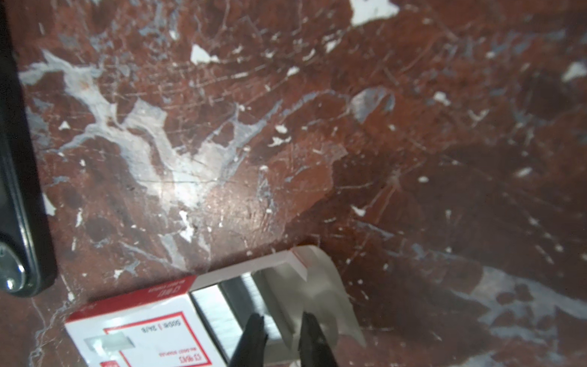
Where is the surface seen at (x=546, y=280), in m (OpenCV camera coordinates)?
(0.079, 0.028, 0.085)

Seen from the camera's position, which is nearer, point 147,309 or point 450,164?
point 450,164

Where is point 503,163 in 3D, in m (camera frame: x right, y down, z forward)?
(0.059, -0.005, 0.075)

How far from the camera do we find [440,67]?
69mm

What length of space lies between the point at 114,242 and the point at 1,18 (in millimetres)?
83

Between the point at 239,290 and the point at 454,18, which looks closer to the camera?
the point at 454,18

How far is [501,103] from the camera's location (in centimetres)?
7.0

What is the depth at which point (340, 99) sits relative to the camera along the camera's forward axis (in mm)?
75

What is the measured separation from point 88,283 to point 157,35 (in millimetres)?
111

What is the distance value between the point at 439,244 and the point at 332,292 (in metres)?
0.039

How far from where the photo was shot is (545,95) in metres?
0.069

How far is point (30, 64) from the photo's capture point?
84mm

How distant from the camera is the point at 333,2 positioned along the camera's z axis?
0.221 ft

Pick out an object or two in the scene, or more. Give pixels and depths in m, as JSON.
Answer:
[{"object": "staple box", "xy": [145, 339], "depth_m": 0.104}]

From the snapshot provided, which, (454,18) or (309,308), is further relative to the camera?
(309,308)

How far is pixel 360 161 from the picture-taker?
0.263ft

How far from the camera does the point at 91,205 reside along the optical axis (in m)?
0.101

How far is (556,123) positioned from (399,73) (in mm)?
42
